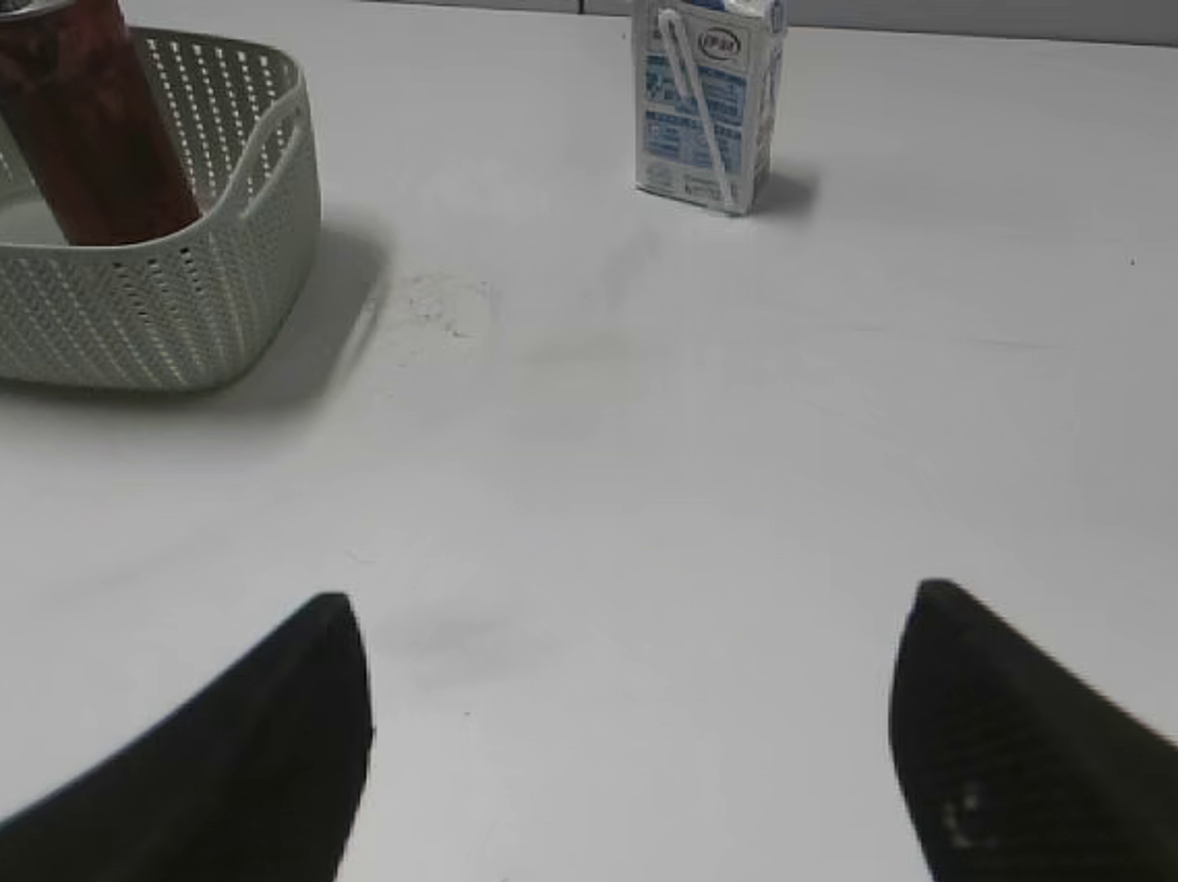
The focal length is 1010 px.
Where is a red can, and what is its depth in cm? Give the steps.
Position in the image: (59, 67)
Edge pixels: (15, 140), (148, 88)
Apparent size = sqrt((148 - 15)**2 + (140 - 88)**2) = 143 px
Actual size ~ 5.1 cm
Depth = focal length * actual size / apparent size = 1010 * 5.1 / 143 = 36.0 cm
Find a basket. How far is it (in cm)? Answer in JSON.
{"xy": [179, 311], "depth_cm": 37.8}
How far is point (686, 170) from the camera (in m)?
0.503
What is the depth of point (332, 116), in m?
0.567
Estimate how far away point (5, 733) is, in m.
0.337
